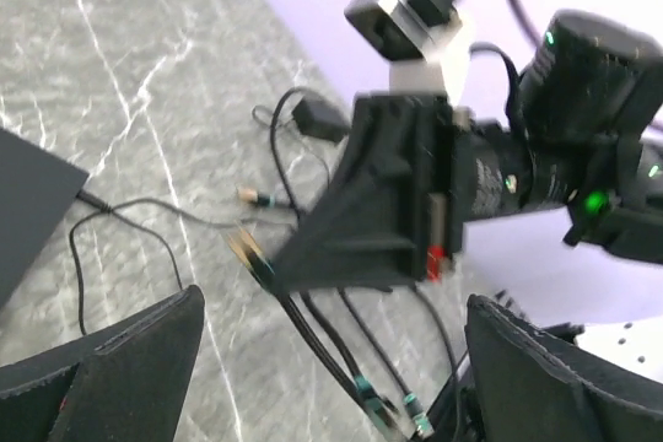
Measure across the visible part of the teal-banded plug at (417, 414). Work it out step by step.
True span ≈ 4.3 cm
Edges: (408, 396), (428, 436)
Span in the image = √((428 − 408)² + (436 − 396)²) = 45 px
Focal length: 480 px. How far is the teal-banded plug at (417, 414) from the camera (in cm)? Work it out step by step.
Depth = focal length × true span / span in the image = 480 × 4.3 / 45 = 45.9 cm
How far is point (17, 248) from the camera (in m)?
0.294
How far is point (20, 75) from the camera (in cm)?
39.5
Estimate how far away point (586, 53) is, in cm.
23.9
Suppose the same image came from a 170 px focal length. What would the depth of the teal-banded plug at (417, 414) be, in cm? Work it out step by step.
Depth = focal length × true span / span in the image = 170 × 4.3 / 45 = 16.2 cm
